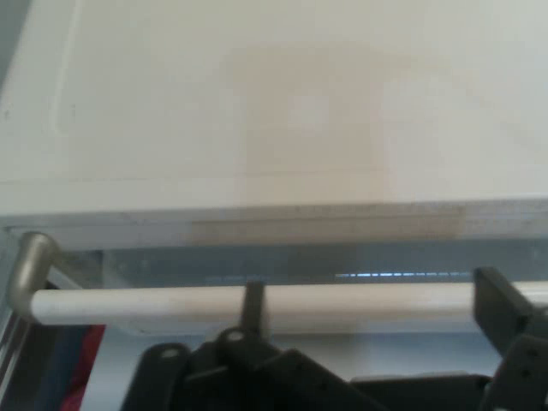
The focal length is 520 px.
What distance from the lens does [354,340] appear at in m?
0.546

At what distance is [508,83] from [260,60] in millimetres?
151

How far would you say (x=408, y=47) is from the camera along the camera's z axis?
0.329 m

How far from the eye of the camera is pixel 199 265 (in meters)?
0.571

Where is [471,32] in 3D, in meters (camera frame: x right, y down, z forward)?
(0.124, -0.109, 0.330)

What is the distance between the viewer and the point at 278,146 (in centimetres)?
30.6

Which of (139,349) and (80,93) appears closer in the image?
(80,93)

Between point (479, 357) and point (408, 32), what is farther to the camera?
point (479, 357)

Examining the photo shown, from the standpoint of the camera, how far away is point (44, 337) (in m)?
0.666

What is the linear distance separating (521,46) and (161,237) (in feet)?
0.821

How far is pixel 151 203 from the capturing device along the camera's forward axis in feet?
0.976

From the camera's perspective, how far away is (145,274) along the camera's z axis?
51.0 centimetres

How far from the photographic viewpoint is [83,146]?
320 mm

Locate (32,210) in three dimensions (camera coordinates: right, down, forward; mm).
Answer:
(-140, 3, 303)

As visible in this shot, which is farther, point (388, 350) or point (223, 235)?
point (388, 350)

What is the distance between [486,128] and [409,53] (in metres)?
0.069

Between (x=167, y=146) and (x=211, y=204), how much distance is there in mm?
50

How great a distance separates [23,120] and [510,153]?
29.5 centimetres

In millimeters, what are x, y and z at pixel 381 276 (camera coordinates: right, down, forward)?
(117, 78, 566)

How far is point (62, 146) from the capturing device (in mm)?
322

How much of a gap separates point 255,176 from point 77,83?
14.1 cm
